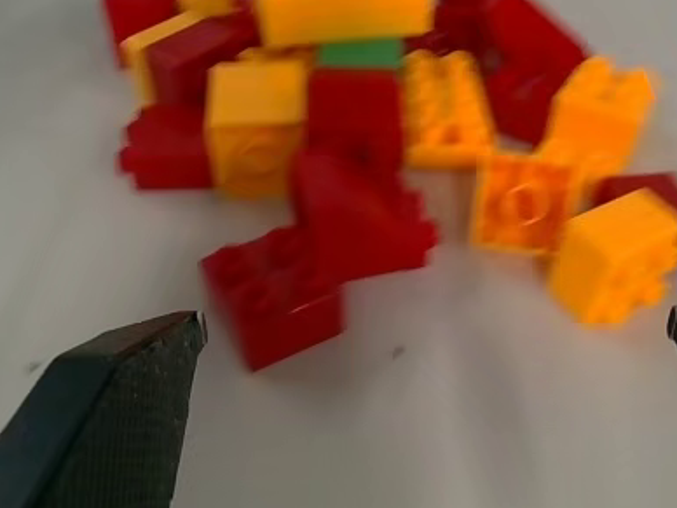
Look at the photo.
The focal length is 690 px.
[INFO] the flat green strip at <363, 53> range from camera: 243 mm
[INFO] depth at the point at <433, 425>: 176 mm
[INFO] farther-by the point at <82, 81> vs the point at <562, 178>: 93 mm
